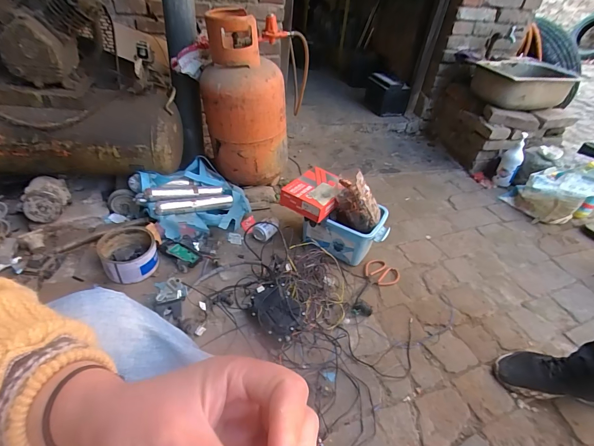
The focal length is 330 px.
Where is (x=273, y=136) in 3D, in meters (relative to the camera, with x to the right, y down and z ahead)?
(-0.087, -0.325, 1.255)

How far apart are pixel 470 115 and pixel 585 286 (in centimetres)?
92.8

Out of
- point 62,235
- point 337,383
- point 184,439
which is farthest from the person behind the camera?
point 62,235

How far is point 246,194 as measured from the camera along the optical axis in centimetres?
130.6

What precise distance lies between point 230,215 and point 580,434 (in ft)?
3.59

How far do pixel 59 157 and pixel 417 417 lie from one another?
1245 mm

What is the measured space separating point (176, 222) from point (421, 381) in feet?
2.77

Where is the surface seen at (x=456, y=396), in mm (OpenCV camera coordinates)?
(378, 412, 796)

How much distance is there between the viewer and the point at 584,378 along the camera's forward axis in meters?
0.74

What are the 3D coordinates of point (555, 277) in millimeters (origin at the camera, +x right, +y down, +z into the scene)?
(866, 183, 1123)

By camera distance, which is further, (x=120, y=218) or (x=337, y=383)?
(x=120, y=218)

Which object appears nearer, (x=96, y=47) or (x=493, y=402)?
(x=493, y=402)

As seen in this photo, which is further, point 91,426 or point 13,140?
point 13,140

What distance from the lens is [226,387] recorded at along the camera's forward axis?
181mm

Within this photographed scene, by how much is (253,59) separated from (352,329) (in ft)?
3.02

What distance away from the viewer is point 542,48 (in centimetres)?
179.6

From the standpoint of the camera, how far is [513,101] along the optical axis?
1.52 meters

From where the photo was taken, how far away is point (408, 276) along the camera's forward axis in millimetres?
1089

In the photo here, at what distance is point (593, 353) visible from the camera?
0.74 m

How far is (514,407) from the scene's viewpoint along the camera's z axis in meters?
0.78

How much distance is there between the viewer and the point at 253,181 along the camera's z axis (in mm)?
1336

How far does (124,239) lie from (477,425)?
41.17 inches

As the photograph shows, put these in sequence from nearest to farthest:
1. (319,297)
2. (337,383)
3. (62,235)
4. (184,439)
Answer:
(184,439) < (337,383) < (319,297) < (62,235)
